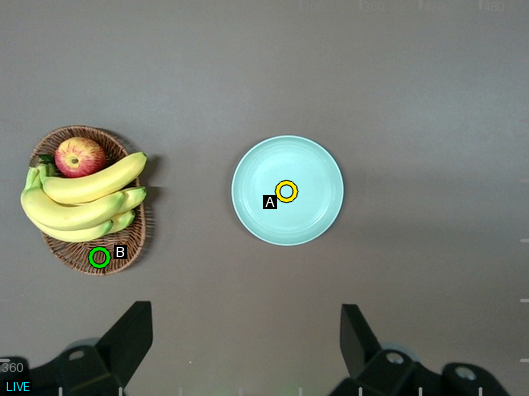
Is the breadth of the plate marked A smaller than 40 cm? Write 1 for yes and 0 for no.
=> 1
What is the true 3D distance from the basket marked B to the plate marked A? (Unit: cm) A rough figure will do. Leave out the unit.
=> 38
